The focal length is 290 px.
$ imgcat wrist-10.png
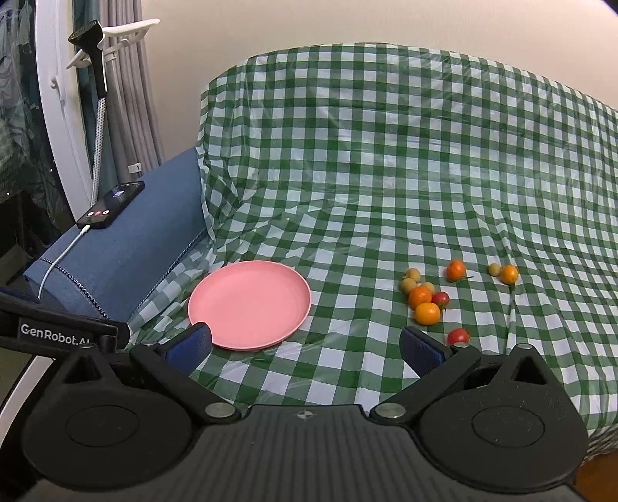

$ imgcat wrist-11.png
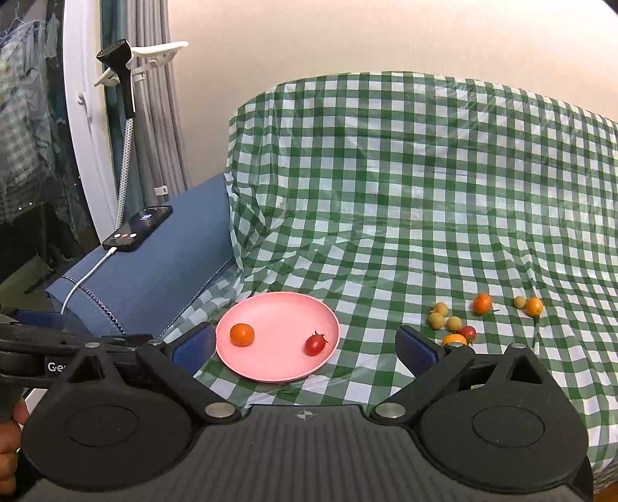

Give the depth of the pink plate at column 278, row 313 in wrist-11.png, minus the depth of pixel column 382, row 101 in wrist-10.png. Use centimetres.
-15.7cm
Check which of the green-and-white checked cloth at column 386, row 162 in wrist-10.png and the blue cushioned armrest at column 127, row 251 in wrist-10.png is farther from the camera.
the green-and-white checked cloth
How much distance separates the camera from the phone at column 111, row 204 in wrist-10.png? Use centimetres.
approximately 42.2cm
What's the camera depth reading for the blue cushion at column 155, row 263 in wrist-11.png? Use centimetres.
approximately 42.3cm
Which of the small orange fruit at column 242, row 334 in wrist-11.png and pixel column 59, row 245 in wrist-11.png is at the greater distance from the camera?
pixel column 59, row 245 in wrist-11.png
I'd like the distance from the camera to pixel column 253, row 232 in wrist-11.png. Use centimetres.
approximately 68.4cm
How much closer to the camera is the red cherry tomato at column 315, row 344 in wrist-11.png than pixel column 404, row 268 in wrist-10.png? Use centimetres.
12.0cm
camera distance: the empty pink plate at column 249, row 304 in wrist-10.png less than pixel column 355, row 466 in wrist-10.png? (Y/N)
N
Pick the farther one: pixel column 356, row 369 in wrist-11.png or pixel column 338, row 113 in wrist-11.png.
pixel column 338, row 113 in wrist-11.png
